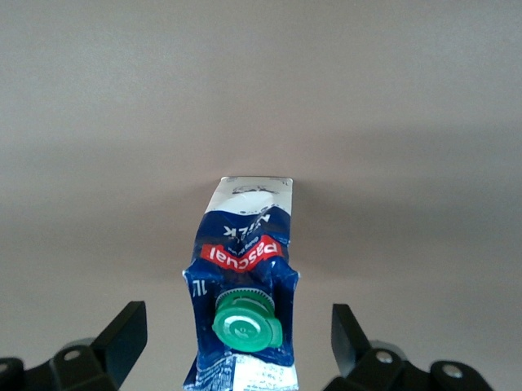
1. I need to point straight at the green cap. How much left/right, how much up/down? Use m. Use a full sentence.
To aim the arm at the green cap, jog it 0.003 meters right and 0.000 meters down.
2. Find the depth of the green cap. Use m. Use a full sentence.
The green cap is at a depth of 0.150 meters.
